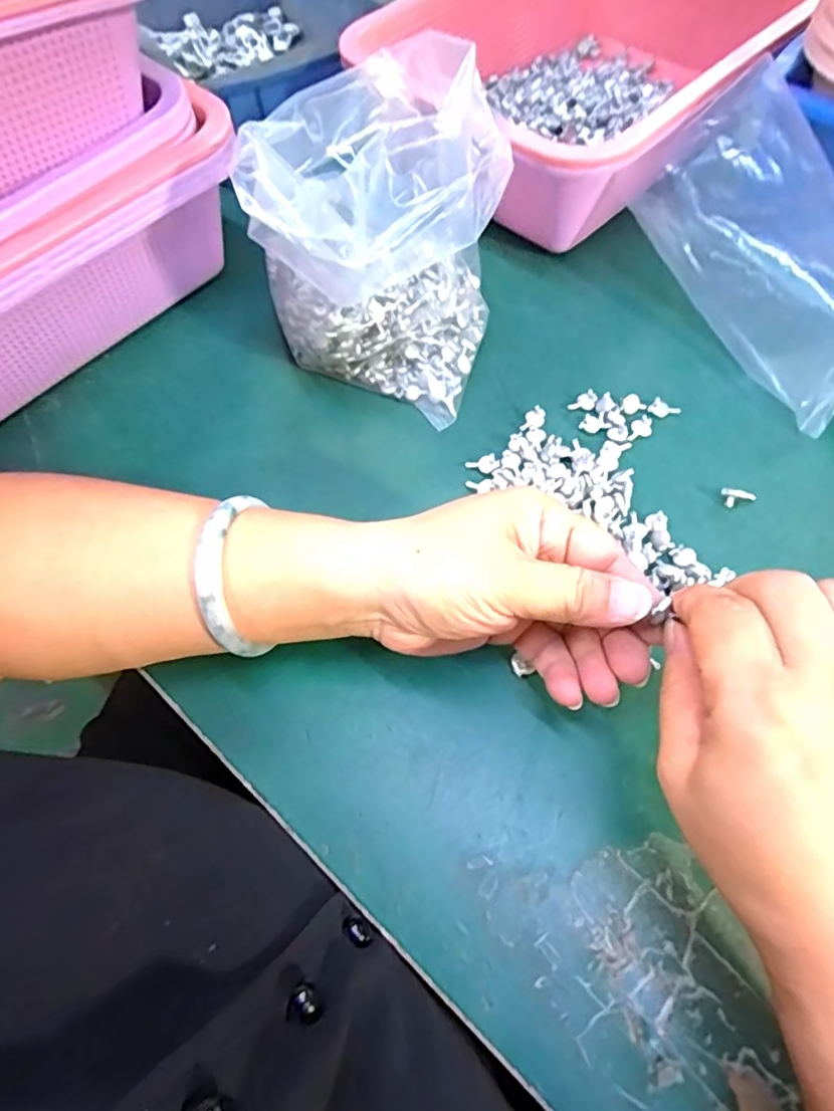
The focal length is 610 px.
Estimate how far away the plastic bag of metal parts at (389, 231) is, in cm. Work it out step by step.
Edge pixels: (433, 31), (433, 427)
Real size ≈ 22.4 cm
Size in the image = 427 - 31 = 396 px
Distance from the camera = focal length * real size / size in the image = 610 * 22.4 / 396 = 34.5 cm
